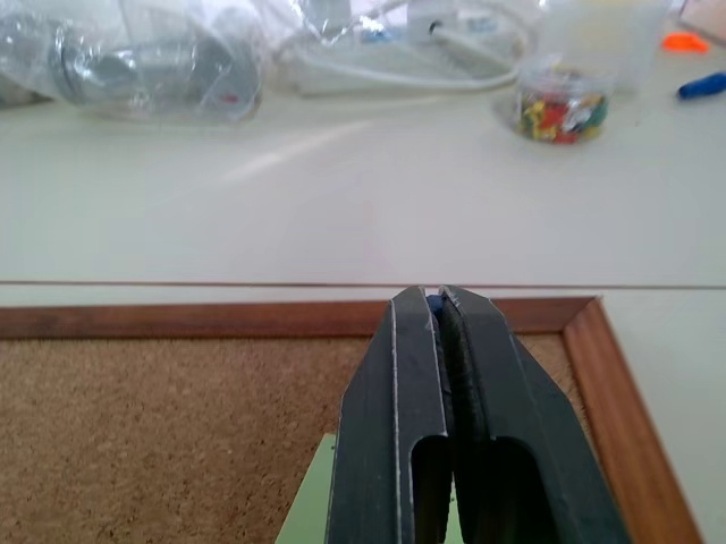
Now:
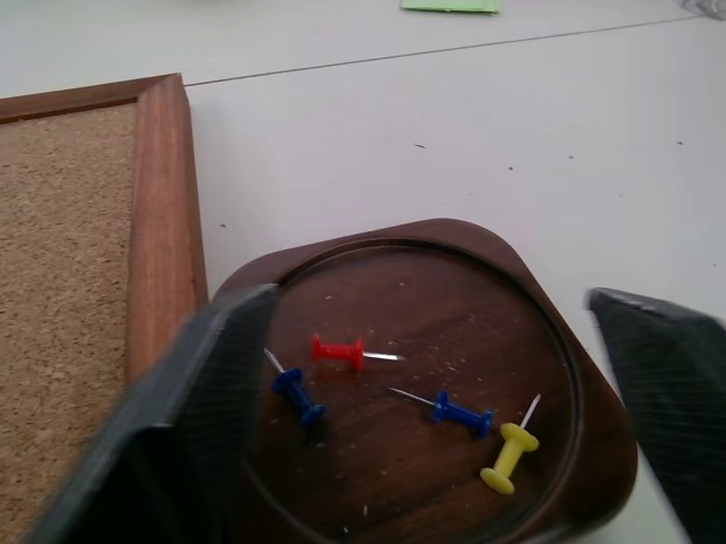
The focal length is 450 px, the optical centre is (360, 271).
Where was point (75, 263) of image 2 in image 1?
out of view
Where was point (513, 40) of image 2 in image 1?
out of view
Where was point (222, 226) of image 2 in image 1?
out of view
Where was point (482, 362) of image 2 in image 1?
out of view
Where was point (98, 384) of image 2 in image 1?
out of view
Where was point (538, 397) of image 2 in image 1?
out of view
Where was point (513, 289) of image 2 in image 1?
out of view
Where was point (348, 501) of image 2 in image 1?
out of view
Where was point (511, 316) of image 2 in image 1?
out of view
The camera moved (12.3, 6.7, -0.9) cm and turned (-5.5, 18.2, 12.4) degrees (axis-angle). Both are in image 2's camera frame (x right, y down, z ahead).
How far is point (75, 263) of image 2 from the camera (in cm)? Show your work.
Match in image 1: out of view, so can't triangulate
Depth by eye: about 13.5 cm
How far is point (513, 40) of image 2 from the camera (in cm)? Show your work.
Match in image 1: out of view, so can't triangulate
Depth by eye: about 26.5 cm
